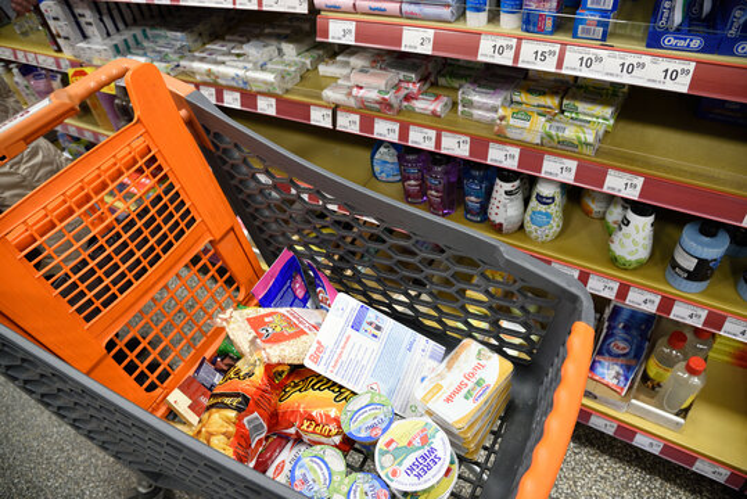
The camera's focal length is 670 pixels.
Query: Compute the depth of the grocery item in cart at column 372, row 352 in camera coordinates.
Result: 1083 mm
Query: Order the cheese container lid at column 412, row 455 and the price tag at column 670, row 74 by distance to the camera: which is closest?
Result: the cheese container lid
Query: Report the depth value at the snack bag at column 241, row 409.
Result: 1007 mm
Query: Find the distance between the plastic bottle at column 697, row 255 and the camera.
Result: 1283 mm
Query: Looking at this photo, is pixel column 652, row 270 or pixel column 136, row 76 farther from where the picture was taken?
Result: pixel column 652, row 270
Query: how far away is the cheese container lid at column 412, row 455 from the price tag at column 670, row 74
Result: 730 mm
Query: Tell me how far it is between pixel column 136, row 76 and the plastic bottle at column 697, row 255.
Result: 1045 mm
